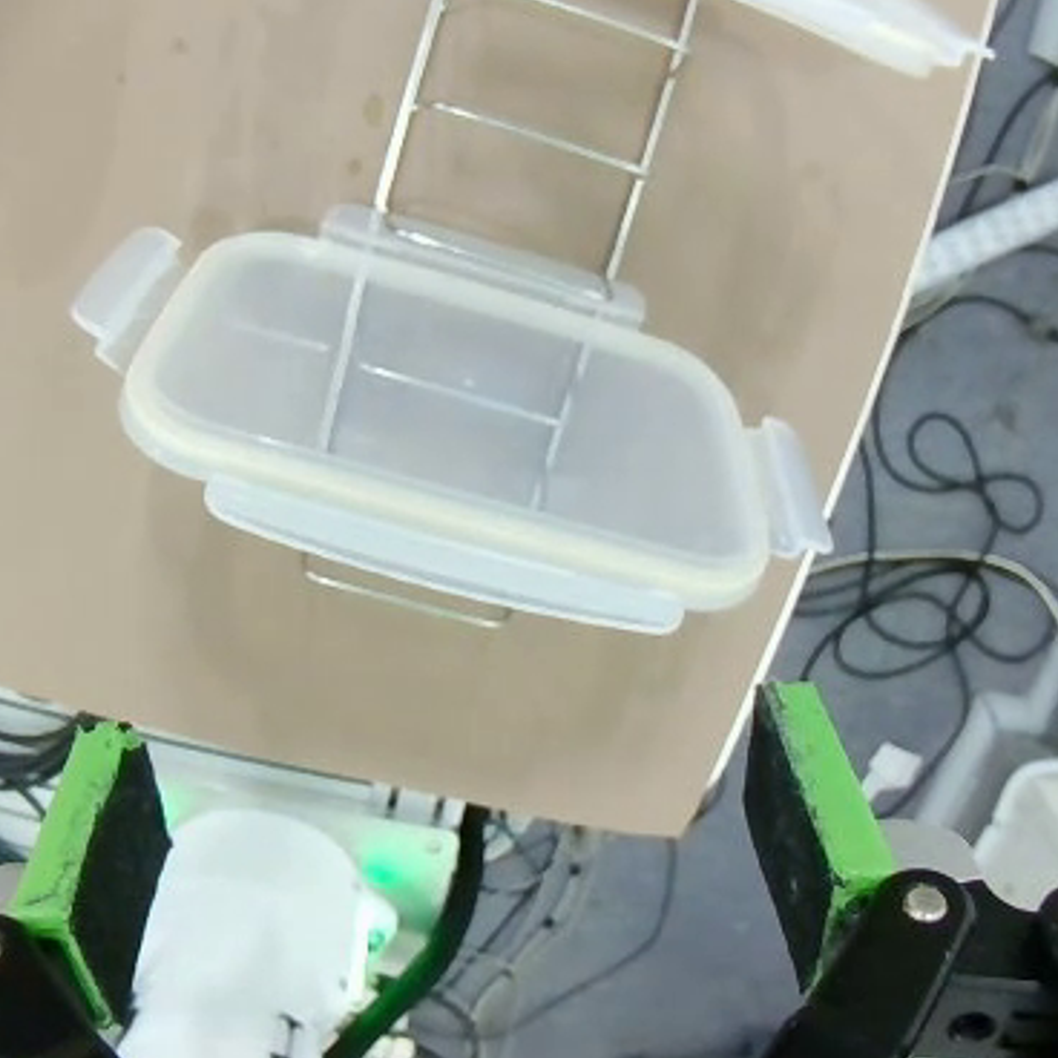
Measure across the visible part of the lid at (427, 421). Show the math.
Real size ≈ 20.0 cm
Endpoints: (152, 330), (806, 548)
Apparent size = √((806 - 152)² + (548 - 330)²) = 689 px
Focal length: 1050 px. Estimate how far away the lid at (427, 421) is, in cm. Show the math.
Distance from the camera = focal length · real size / apparent size = 1050 · 20.0 / 689 = 30.5 cm
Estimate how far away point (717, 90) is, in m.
0.37
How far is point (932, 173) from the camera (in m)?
0.38
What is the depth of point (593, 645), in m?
0.45
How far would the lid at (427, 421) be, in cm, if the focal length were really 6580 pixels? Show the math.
Distance from the camera = focal length · real size / apparent size = 6580 · 20.0 / 689 = 191.0 cm
